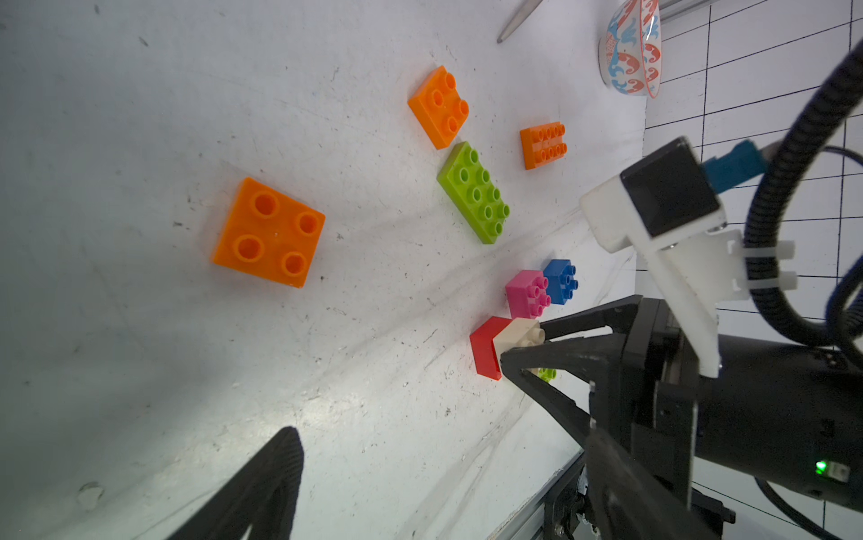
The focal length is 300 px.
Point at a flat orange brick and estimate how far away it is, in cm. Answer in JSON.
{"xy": [270, 232], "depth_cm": 11.4}
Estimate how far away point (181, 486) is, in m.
0.107
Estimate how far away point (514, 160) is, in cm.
25.8
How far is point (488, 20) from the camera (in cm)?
22.1
